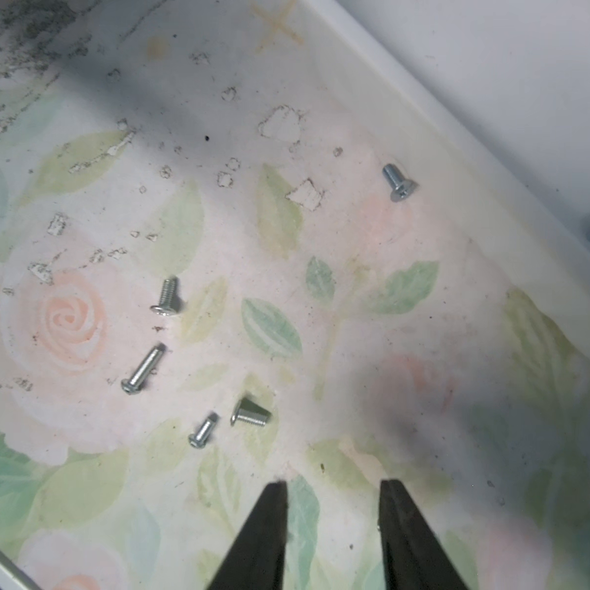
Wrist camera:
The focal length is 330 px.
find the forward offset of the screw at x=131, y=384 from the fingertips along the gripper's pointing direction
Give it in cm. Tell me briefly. 6.6 centimetres from the fingertips.
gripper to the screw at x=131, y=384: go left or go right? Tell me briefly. Confirmed: left.
